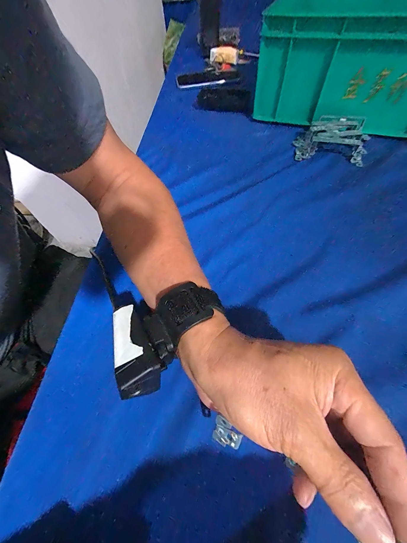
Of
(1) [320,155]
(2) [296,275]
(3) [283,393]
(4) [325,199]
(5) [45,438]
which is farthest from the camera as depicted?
(2) [296,275]

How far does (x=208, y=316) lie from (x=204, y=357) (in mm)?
29

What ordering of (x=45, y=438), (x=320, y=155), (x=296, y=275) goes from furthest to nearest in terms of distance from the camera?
(x=296, y=275)
(x=320, y=155)
(x=45, y=438)

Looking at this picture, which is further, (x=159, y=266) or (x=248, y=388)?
(x=159, y=266)

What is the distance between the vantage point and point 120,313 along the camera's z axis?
0.185m

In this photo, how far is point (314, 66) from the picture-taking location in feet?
1.064

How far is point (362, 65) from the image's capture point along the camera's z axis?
0.318 meters

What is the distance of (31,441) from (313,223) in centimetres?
55.9

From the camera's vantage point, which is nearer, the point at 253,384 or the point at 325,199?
the point at 253,384

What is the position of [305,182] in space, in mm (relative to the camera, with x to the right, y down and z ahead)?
(194, -170, 418)

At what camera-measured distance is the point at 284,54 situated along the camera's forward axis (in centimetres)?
34.9

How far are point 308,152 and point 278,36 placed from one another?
17.7 cm

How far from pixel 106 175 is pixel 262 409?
9.53 inches

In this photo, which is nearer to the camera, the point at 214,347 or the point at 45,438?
the point at 214,347

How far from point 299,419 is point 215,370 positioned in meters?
0.051

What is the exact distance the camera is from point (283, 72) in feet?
1.214

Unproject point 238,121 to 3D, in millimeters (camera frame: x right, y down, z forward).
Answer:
(75, -327, 478)

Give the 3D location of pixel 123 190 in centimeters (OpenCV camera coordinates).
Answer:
(-8.4, -8.5, 23.0)

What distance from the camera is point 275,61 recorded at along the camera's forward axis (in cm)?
37.4

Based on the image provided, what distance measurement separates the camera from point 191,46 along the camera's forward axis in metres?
0.668

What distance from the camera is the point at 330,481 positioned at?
0.358 ft

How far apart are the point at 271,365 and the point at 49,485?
0.196 m

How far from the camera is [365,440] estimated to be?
115mm
